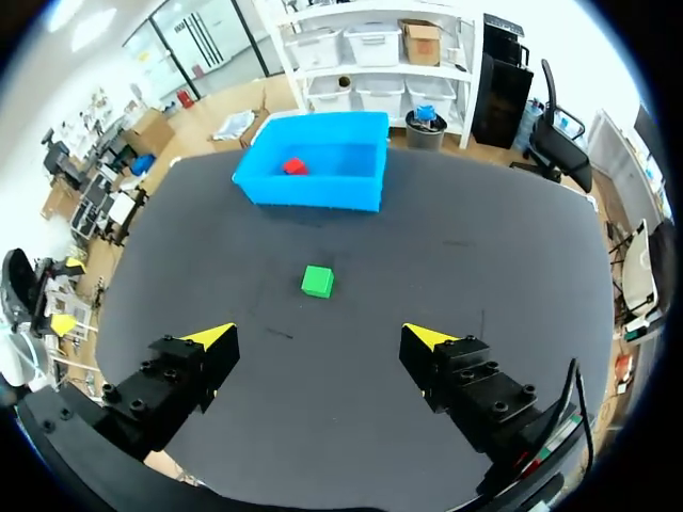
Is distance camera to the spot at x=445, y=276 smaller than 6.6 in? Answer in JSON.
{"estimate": false}
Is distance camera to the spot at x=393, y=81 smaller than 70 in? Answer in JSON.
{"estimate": true}
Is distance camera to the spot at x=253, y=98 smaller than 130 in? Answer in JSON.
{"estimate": true}
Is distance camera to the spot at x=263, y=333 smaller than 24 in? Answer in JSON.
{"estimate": true}
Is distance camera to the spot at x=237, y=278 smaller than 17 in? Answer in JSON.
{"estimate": true}
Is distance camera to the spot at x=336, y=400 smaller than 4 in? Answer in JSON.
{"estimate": false}
